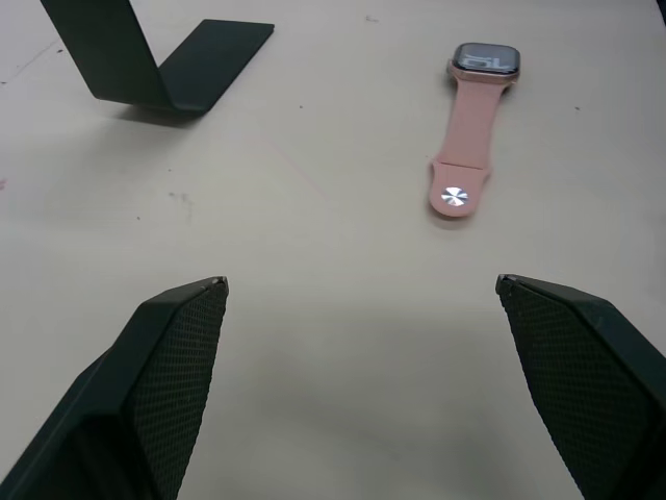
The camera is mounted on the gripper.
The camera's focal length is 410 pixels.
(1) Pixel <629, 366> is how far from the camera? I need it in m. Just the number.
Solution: 0.06
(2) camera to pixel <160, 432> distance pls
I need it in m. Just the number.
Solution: 0.06
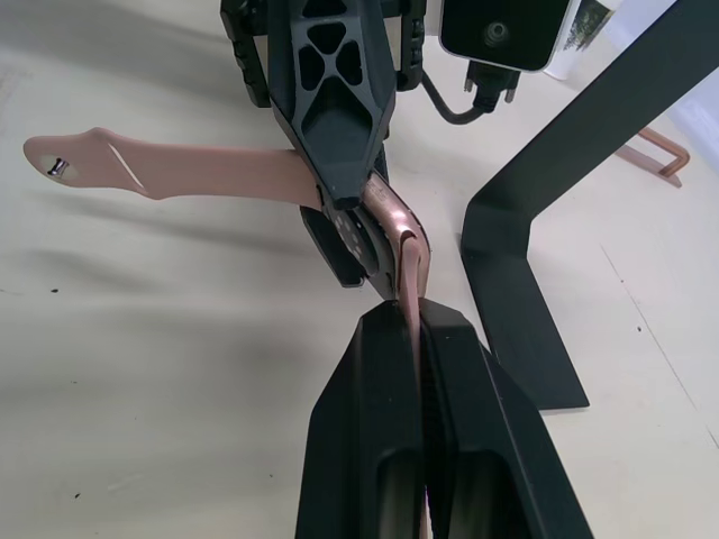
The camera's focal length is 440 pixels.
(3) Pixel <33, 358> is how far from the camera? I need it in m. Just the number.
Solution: 0.14
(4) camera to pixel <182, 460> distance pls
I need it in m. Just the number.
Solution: 0.14
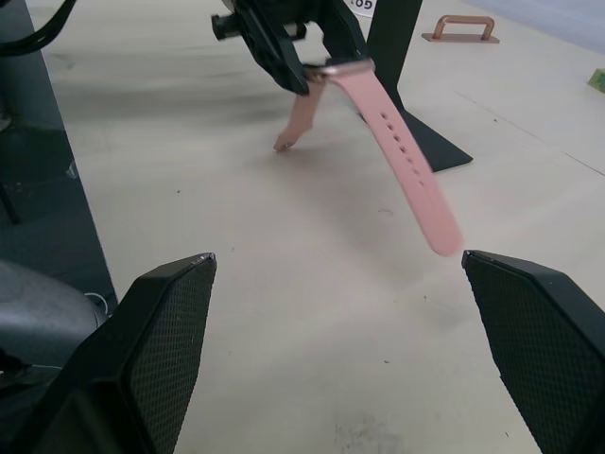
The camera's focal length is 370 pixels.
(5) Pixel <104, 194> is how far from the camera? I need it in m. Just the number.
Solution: 0.24
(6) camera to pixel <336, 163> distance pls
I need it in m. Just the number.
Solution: 0.29
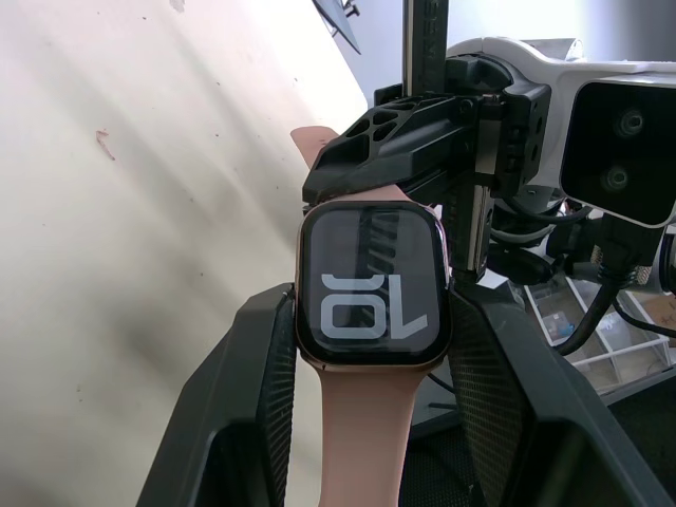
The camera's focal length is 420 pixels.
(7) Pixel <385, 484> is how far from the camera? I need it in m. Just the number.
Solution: 0.09
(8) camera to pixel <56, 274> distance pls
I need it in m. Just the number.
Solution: 0.11
